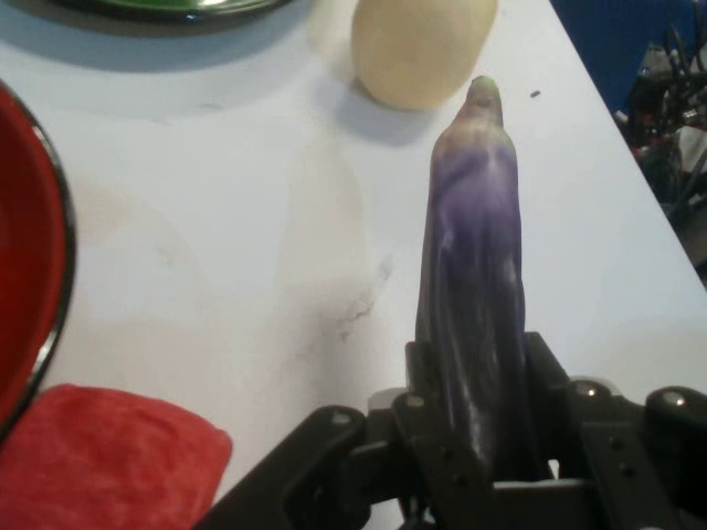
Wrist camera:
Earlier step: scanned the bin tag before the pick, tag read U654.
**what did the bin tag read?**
It read U654.

**How far off is the spot at pixel (76, 375) from whoever took this picture? Reply in plain English.**
From the lens, the spot at pixel (76, 375) is about 25.5 cm away.

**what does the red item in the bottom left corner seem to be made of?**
It looks like soft, fuzzy fabric.

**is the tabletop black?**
No, it's white.

**What's the camera depth reading for the eggplant @ (476, 299)? Reply in plain English.**
Relative to the camera, the eggplant @ (476, 299) sits at a depth of 16.6 cm.

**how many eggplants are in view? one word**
One

